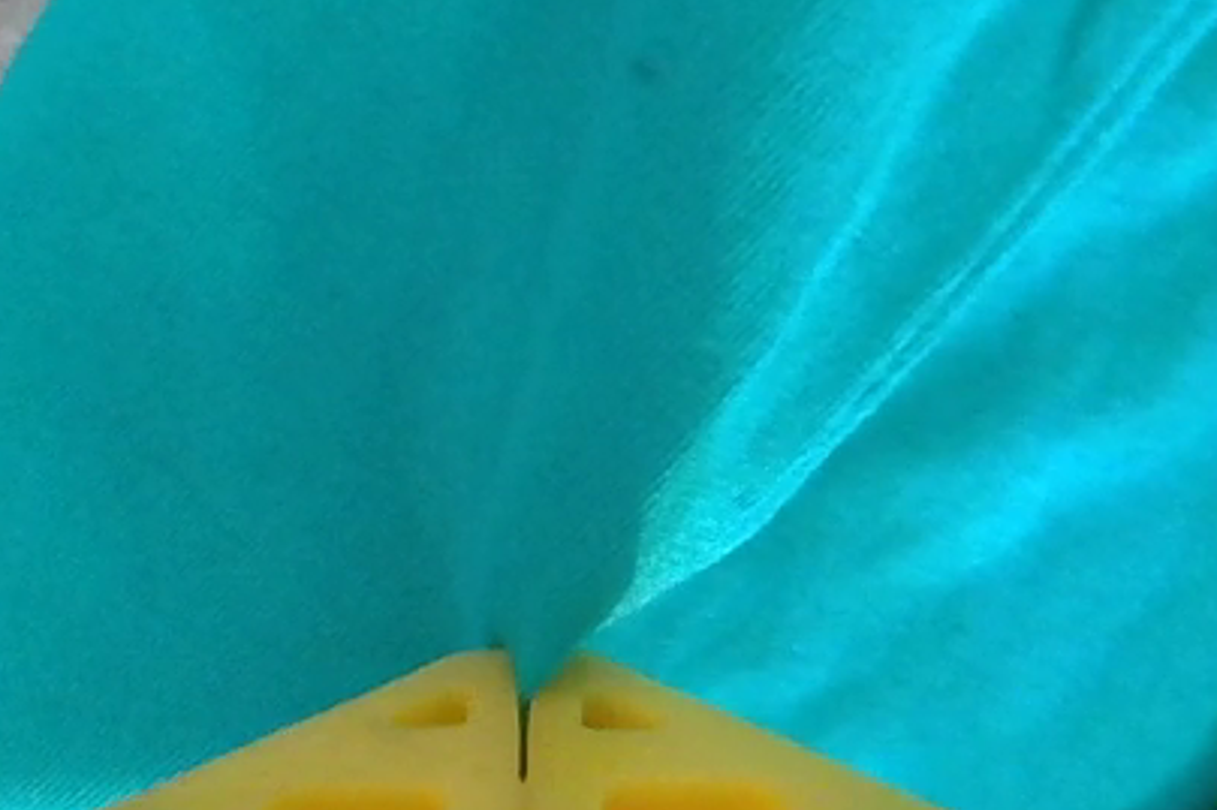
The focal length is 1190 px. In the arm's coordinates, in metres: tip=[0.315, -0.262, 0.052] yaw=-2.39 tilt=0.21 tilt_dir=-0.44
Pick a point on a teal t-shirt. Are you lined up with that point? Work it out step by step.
Teal t-shirt: at (793, 97)
Spot straight below the gripper: (536, 609)
Gap right in the image ≈ 0.022 m
Gap up in the image ≈ 0.047 m
Image right, in the arm's axes = (cos(yaw), sin(yaw)) = (cos(-2.39), sin(-2.39)) = (-0.731, -0.683)
Image up, in the arm's axes = (-sin(yaw), cos(yaw)) = (0.683, -0.731)
Move = gap right * image right + gap up * image up = 0.022 * (-0.731, -0.683) + 0.047 * (0.683, -0.731) = (0.016, -0.049) m
Goal = tip + move = (0.315, -0.262) + (0.016, -0.049) = (0.331, -0.311) m
Distance to move = sqrt(0.016^2 + (-0.049)^2) = 0.052 m
Lined up (within 0.02 m)? 0.052 >= 0.02, so no
